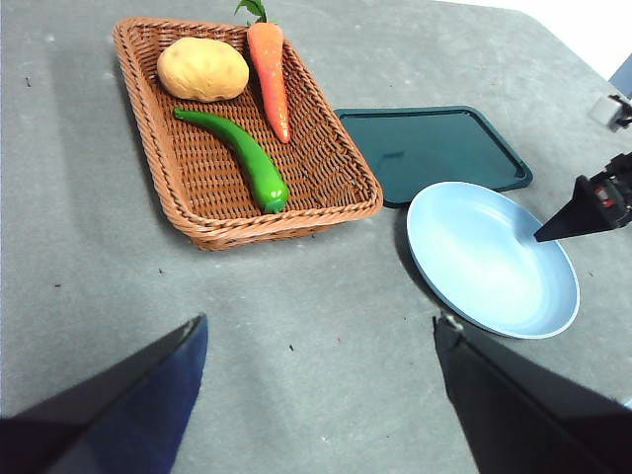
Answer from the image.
If a horizontal line swept down the image from its top edge, which would it touch first, the pepper at x=243, y=152 or the carrot?
the carrot

If this photo were cropped to just its right half, would most of the potato survive the crop?
no

In a Cartesian frame with y pointing up over the image, would subtracting the y of the pepper at x=243, y=152 from the y of the carrot give a positive or negative number?
positive

